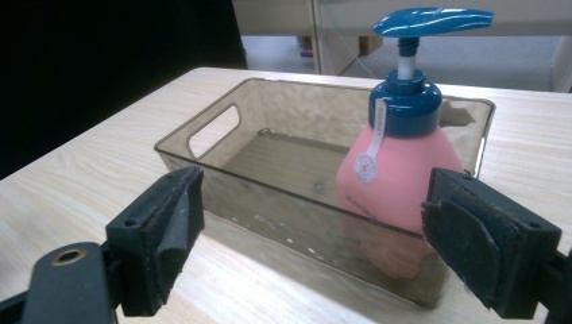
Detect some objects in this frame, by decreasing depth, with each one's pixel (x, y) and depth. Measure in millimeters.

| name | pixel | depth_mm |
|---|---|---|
| translucent brown plastic tray | [270, 154] | 363 |
| pink pump bottle | [385, 177] | 165 |

